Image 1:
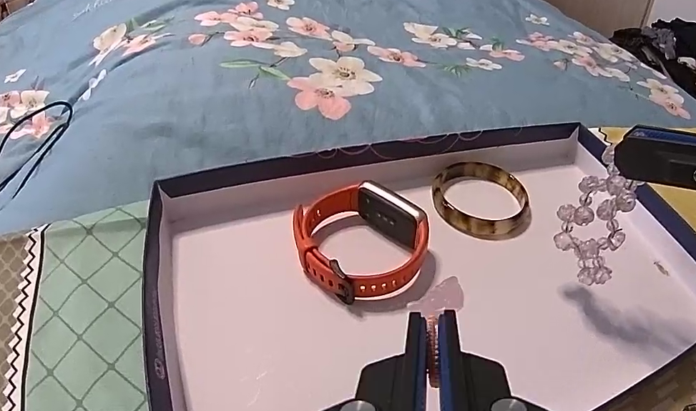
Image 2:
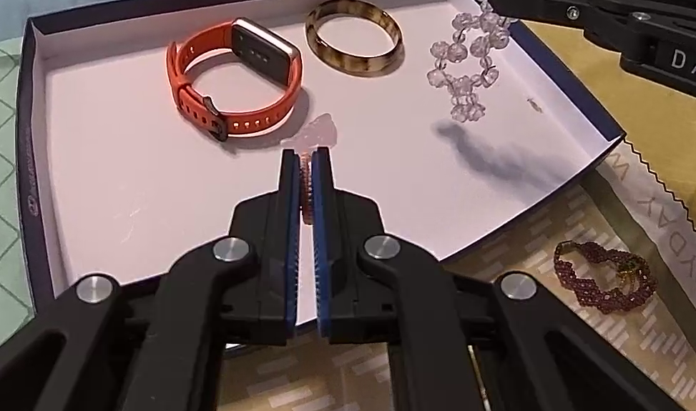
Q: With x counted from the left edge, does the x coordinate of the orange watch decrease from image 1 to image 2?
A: Yes.
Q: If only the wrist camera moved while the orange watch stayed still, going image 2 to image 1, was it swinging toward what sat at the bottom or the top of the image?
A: The top.
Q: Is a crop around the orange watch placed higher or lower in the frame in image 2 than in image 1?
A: Higher.
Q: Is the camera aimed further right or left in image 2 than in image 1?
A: Right.
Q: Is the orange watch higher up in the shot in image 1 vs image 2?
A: No.
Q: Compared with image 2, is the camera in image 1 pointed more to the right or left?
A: Left.
